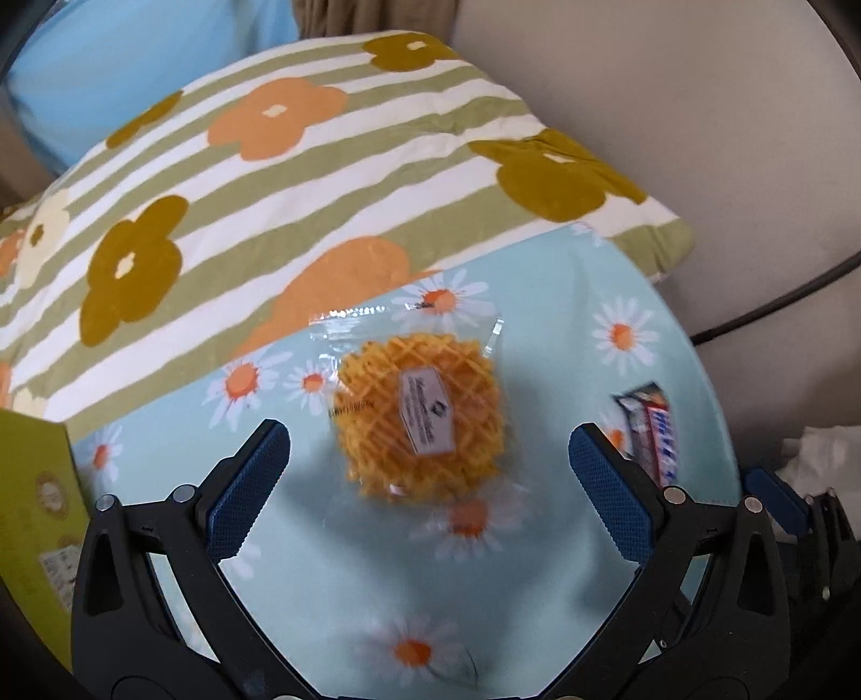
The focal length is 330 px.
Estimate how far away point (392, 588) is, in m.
0.136
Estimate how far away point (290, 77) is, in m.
0.539
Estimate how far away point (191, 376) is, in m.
0.324
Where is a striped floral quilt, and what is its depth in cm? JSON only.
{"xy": [302, 162], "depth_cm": 46.3}
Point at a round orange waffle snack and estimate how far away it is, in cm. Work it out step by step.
Location: (423, 420)
Endpoints: (337, 427), (500, 407)
Apparent size = √((500 - 337)² + (427 - 407)²) = 164 px
True size ≈ 7.8 cm
Depth = focal length × true size / apparent size = 330 × 7.8 / 164 = 15.7 cm
